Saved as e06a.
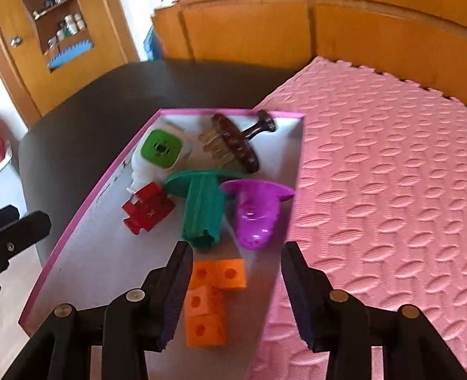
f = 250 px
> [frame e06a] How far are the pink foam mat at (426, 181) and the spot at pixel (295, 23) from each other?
391 millimeters
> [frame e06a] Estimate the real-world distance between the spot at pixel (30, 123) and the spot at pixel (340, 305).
1958 millimeters
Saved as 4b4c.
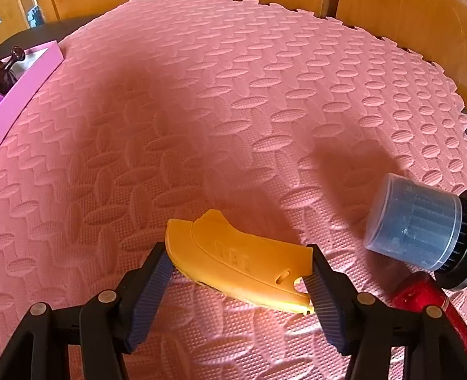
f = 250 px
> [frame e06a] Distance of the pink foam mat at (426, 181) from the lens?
205 millimeters
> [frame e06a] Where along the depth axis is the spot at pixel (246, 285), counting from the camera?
174 millimeters
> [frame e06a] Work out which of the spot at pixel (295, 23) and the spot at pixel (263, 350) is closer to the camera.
the spot at pixel (263, 350)
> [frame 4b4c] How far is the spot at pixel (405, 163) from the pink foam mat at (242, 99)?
136 millimeters
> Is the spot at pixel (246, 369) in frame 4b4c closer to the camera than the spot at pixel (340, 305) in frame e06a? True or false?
false
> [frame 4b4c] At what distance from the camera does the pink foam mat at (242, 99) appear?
186 millimeters
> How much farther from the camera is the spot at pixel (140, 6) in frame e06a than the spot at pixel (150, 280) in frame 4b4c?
1209 millimeters
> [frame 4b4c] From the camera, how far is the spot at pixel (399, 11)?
235 millimeters
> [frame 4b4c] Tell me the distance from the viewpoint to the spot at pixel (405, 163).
157 millimeters
